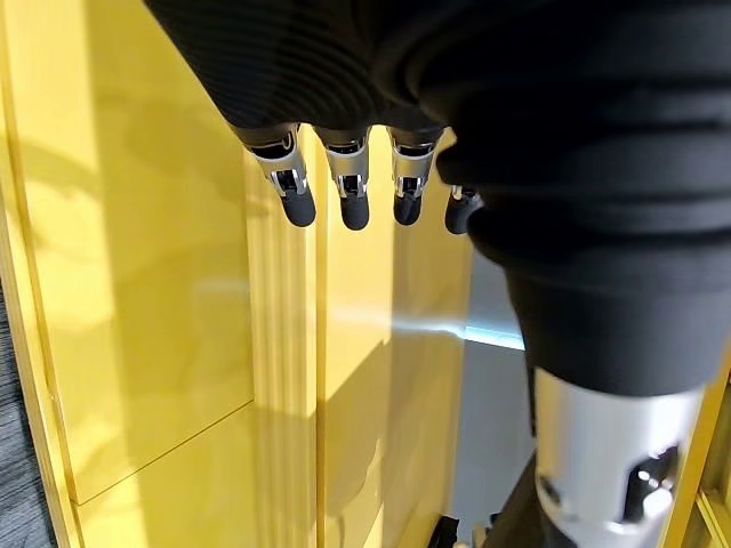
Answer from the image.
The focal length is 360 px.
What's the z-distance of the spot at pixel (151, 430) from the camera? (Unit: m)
0.424 m
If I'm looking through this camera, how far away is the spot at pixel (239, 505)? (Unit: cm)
57.5 cm
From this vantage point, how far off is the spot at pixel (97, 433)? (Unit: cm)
37.1 cm
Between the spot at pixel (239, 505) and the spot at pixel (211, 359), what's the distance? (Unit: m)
0.265 m
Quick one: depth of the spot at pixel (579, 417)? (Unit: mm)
62 mm
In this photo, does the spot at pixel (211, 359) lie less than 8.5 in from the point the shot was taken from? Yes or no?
no
